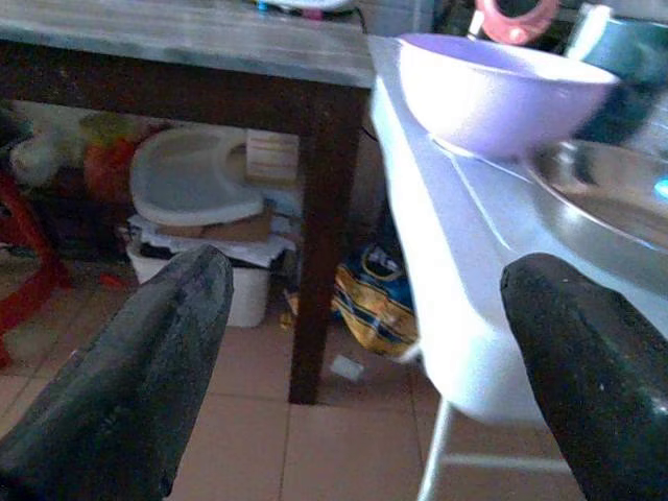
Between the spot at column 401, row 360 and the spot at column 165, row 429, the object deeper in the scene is the spot at column 401, row 360.
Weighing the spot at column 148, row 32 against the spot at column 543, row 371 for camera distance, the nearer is the spot at column 543, row 371.
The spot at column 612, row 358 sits 6.3 centimetres from the camera.
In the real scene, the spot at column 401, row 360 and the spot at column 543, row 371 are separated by 79.8 centimetres, point to point.
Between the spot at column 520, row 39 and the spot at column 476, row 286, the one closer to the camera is the spot at column 476, row 286.
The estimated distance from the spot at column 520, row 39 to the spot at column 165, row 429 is 83.4 centimetres.
